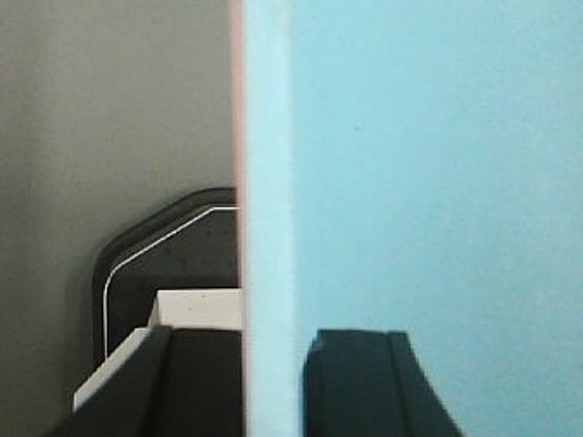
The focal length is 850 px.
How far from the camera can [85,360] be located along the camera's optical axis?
44.19 inches

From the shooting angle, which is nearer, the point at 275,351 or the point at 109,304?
the point at 275,351

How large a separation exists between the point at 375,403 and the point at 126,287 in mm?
966

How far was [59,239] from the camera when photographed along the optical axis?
100.8cm

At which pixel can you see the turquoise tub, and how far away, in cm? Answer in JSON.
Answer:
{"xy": [544, 175], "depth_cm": 20.6}

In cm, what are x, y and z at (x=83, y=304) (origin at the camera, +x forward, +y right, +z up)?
(108.1, -26.6, -11.0)

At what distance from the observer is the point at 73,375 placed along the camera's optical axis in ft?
3.666

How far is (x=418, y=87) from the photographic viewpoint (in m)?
0.211

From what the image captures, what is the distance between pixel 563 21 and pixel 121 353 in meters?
0.853

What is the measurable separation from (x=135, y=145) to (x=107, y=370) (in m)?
0.265

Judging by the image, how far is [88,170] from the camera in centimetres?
99.3

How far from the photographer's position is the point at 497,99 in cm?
20.9

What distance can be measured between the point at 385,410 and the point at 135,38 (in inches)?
37.19

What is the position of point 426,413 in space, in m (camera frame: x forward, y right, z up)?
(0.100, 0.016, -0.023)

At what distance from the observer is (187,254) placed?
3.538 ft

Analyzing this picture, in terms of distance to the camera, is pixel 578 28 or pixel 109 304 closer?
pixel 578 28

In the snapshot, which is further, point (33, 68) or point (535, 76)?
point (33, 68)

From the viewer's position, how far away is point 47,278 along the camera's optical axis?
102.0 cm
